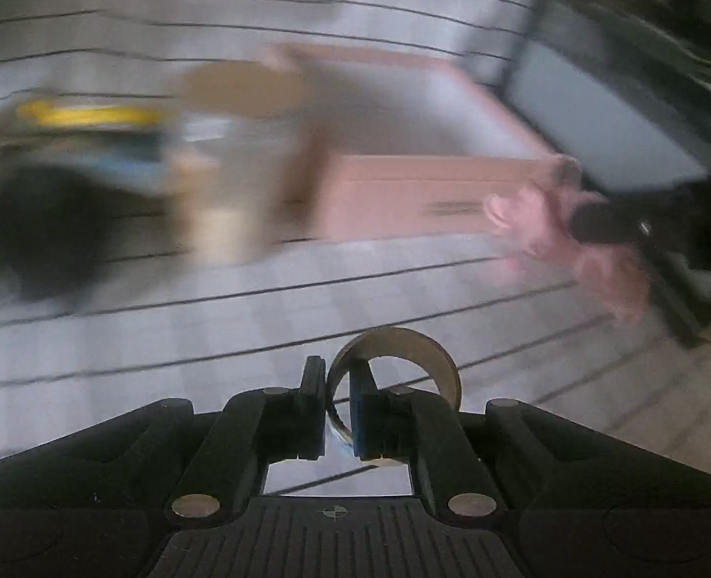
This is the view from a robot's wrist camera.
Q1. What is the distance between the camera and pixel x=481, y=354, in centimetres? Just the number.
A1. 27.5

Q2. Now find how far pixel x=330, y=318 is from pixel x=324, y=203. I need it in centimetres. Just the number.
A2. 7.1

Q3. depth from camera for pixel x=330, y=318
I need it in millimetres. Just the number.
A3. 265

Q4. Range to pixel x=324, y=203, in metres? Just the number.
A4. 0.283

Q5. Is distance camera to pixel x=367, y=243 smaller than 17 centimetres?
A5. no

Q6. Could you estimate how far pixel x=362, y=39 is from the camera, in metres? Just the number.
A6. 0.439

